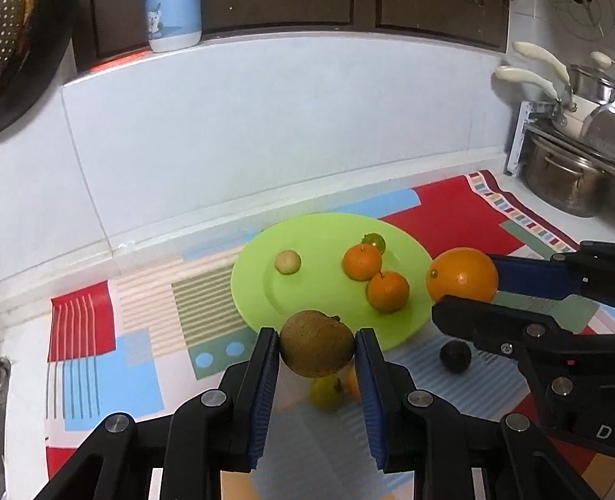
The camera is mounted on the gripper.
the brown-green kiwi located at (316, 343) camera depth = 0.111 metres
3D distance between the green plate located at (262, 287) and the brown-green kiwi located at (316, 343) = 0.229 metres
3D dist point (61, 330) to point (47, 142) = 0.204 metres
